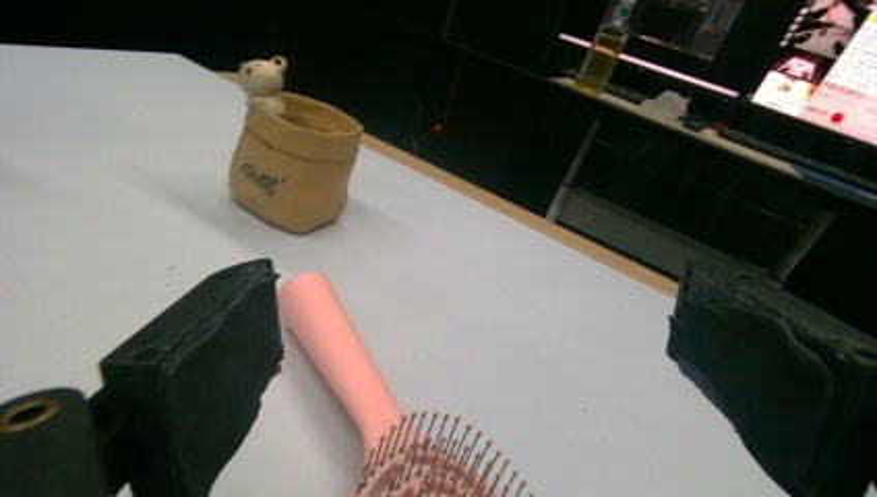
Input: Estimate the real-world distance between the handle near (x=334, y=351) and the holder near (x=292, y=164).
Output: The distance from the handle near (x=334, y=351) to the holder near (x=292, y=164) is 0.143 metres.
